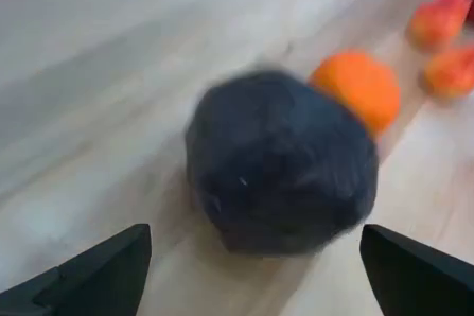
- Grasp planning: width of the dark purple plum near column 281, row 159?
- Roughly 5.2 centimetres.
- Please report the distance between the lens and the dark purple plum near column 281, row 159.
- Maybe 9.0 centimetres.
